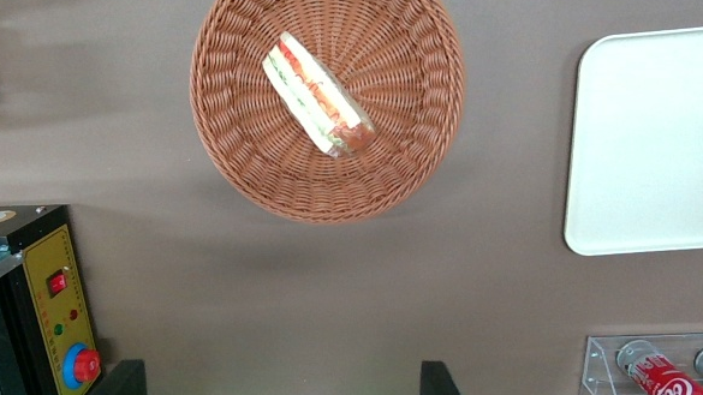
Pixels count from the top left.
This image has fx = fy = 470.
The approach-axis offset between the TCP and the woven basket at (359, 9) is 38.4 cm.
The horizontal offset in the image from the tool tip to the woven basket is 5.6 cm to the right.
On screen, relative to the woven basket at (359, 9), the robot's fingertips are lower.
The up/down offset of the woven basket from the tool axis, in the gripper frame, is 22.1 cm up.
